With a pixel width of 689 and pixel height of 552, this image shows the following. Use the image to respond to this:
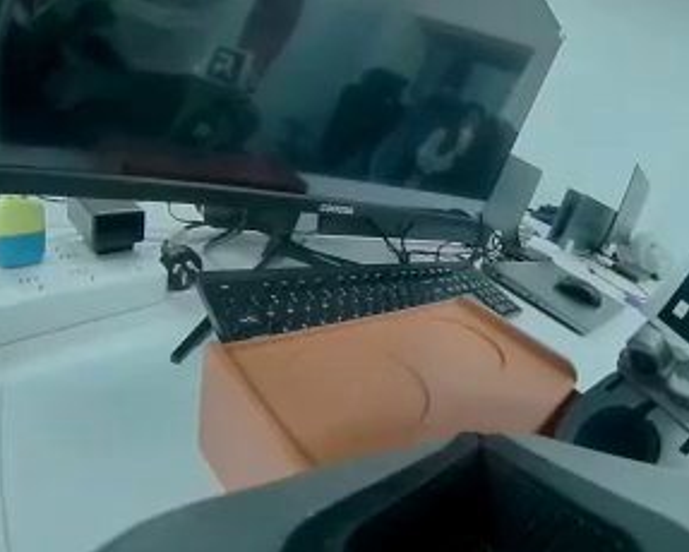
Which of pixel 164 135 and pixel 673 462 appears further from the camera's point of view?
pixel 164 135

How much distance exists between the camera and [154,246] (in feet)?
1.421

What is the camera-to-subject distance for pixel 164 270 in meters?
0.356

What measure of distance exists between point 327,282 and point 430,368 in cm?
18.1

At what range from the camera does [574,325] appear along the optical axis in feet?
1.803

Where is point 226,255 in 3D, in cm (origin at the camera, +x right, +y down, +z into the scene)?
(-14.4, -2.4, 46.3)

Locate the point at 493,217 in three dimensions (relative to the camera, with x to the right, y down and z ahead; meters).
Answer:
(0.370, -0.152, 0.859)

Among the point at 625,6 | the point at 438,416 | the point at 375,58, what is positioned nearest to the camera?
the point at 438,416

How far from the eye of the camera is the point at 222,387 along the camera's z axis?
19.0 centimetres

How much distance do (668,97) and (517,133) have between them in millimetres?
2138

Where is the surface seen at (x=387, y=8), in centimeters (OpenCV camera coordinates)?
(2.4, -25.2, 29.9)

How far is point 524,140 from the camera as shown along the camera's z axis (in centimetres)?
236.6

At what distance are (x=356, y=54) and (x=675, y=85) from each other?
2494 millimetres

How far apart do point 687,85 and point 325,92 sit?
2529 millimetres

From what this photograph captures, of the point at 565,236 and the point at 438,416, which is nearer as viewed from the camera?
the point at 438,416

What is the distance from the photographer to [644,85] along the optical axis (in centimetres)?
161.3

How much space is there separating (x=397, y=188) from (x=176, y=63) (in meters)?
0.275

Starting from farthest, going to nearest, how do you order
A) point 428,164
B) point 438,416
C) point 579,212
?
point 579,212 → point 428,164 → point 438,416

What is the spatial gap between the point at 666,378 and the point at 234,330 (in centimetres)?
30.0

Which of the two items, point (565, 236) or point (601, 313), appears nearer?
point (601, 313)

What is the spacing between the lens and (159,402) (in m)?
0.260

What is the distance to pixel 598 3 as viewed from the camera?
69.99 inches

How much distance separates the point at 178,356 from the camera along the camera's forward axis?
0.297 metres
